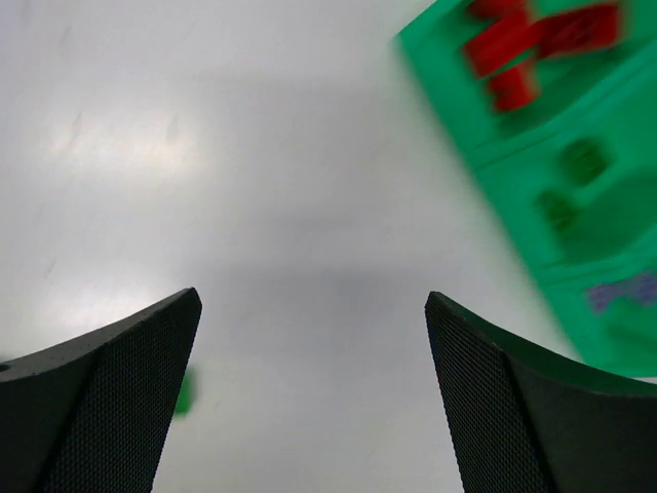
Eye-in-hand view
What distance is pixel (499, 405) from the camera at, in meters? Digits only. 0.086
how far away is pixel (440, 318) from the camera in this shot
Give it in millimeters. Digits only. 131
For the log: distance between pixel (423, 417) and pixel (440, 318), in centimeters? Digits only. 27.8
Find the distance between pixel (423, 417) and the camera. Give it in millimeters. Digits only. 370
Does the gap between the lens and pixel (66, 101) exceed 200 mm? yes
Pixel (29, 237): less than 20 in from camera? yes
